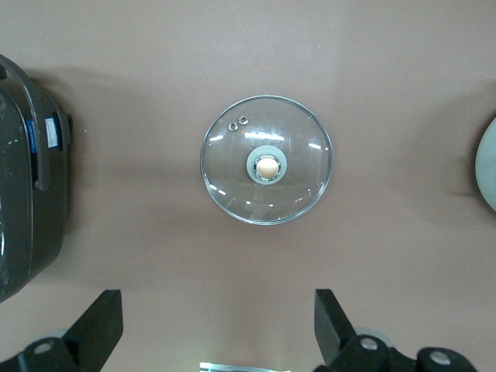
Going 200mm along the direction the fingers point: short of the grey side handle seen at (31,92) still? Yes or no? Yes.
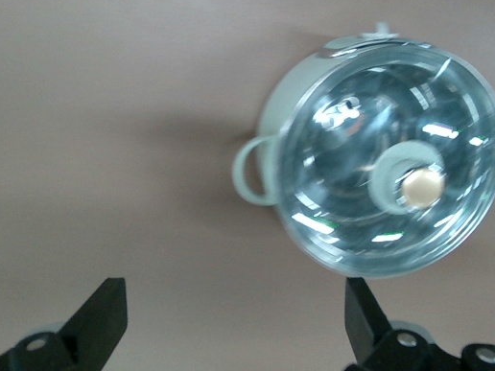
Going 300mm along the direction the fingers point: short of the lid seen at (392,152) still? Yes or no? No.
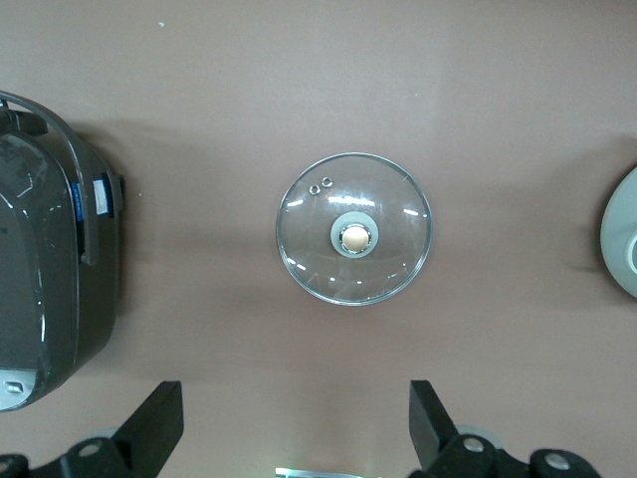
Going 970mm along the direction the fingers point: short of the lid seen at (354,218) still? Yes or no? No.
